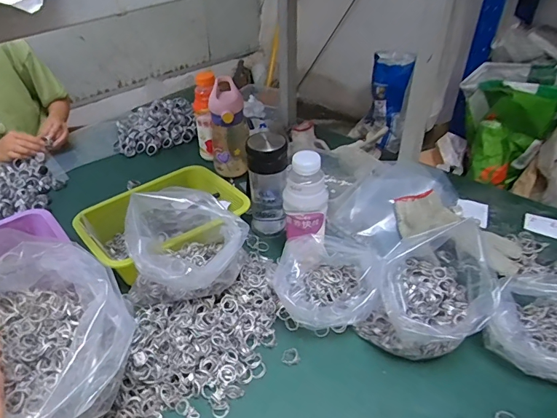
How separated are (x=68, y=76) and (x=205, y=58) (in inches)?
34.23

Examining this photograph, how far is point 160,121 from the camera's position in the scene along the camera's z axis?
1.03 meters

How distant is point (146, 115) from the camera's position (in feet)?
3.42

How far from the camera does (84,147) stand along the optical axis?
39.86 inches

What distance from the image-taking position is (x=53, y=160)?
962 mm

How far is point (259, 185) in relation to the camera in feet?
2.38

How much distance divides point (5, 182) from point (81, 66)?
132.1cm

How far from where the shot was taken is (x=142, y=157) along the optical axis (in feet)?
3.24

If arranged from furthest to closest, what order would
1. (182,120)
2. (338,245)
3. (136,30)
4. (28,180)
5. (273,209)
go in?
(136,30) → (182,120) → (28,180) → (273,209) → (338,245)

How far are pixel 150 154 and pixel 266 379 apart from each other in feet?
2.15

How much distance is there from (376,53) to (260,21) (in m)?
0.78

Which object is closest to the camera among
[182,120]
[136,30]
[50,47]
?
[182,120]

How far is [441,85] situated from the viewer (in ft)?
2.51

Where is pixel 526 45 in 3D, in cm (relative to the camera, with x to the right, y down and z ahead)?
(94.5, -62.7, 166.9)

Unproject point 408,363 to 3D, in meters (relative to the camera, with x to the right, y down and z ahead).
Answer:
(0.166, 0.199, 0.547)

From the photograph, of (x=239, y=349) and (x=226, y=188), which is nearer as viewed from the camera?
(x=239, y=349)

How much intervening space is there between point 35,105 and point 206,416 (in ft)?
3.32

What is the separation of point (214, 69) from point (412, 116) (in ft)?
6.52

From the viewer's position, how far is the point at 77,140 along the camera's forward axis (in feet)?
3.41

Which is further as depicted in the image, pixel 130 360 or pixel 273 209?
pixel 273 209

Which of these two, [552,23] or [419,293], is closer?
[419,293]

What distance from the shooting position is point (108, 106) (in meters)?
2.10

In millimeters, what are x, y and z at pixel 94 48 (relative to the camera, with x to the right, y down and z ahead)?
(-878, -765, 1888)
